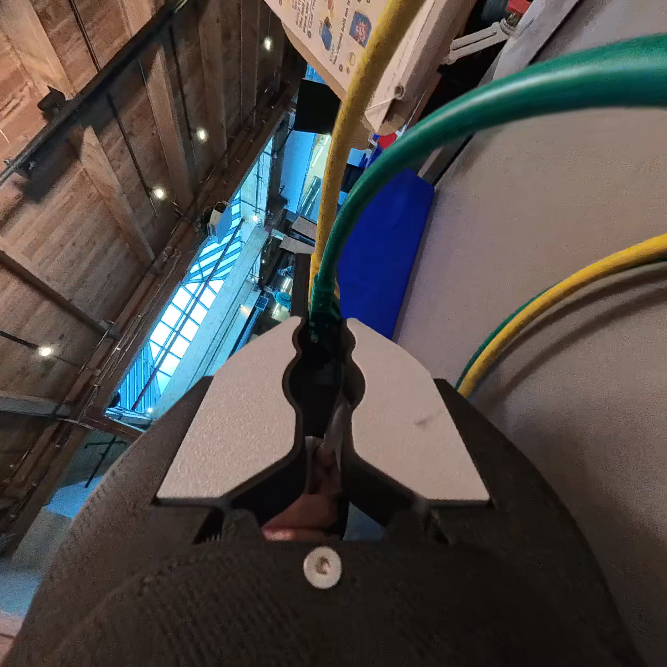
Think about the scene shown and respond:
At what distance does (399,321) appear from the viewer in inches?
14.29

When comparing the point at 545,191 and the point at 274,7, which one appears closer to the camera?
the point at 545,191

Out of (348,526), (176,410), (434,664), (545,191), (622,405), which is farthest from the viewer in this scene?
(348,526)

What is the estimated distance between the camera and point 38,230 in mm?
3182

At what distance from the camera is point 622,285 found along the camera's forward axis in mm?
125

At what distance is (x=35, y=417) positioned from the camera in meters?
4.101

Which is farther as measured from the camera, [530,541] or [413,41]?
[413,41]

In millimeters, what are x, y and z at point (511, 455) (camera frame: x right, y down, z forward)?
(40, 28, 73)

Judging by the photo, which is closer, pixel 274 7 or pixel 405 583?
pixel 405 583

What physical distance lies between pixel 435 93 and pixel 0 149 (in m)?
3.288

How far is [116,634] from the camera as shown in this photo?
0.135ft

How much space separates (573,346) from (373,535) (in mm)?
165

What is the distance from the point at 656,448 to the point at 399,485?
0.081 m

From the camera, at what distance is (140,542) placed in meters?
0.054

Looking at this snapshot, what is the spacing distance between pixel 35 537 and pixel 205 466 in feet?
20.064

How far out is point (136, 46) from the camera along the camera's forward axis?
285.8 centimetres

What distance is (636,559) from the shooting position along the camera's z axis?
0.085m

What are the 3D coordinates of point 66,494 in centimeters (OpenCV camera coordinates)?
(-403.2, 243.9, 467.7)

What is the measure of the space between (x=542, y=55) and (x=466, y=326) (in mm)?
289

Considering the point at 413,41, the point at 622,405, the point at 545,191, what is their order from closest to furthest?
the point at 622,405, the point at 545,191, the point at 413,41

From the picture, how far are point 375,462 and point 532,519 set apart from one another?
30 millimetres

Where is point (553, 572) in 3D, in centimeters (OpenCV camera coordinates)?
(3.6, 3.9, 5.3)

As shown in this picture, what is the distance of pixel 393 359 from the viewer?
0.103m
